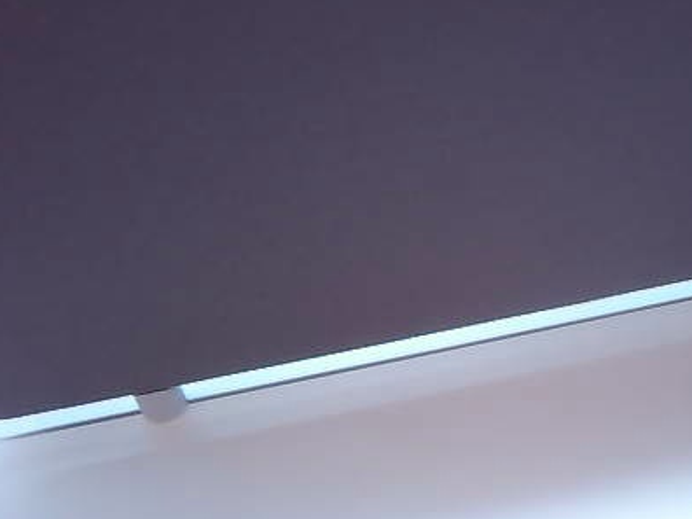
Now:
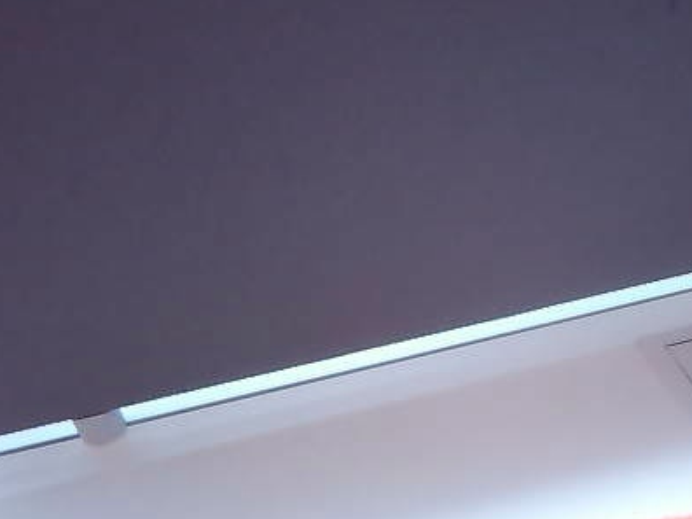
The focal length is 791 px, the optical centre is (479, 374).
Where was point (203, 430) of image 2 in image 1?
[264, 411]
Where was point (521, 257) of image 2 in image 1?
[596, 241]
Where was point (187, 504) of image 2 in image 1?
[246, 485]
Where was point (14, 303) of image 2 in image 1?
[81, 273]
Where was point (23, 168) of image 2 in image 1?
[92, 134]
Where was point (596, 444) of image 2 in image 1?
[671, 440]
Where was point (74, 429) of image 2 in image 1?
[135, 404]
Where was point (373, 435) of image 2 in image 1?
[435, 422]
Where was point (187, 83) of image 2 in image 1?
[260, 47]
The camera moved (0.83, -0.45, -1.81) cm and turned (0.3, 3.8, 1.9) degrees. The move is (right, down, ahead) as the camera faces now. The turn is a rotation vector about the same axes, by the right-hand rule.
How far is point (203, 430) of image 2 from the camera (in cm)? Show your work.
In image 1: (264, 411)
Lens distortion: small
With the camera's turn undone = (264, 411) rotated by (-0.3, -3.8, -1.9) degrees = (208, 424)
Shift in y = 424 - 430 = -6 px, too small to triangulate
Estimated depth ≈ 43.7 cm
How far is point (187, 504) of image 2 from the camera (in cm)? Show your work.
In image 1: (246, 485)
Lens distortion: small
With the camera's turn undone = (246, 485) rotated by (-0.3, -3.8, -1.9) degrees = (192, 500)
Shift in x = 192 - 187 = 5 px, too small to triangulate
Estimated depth ≈ 39.8 cm
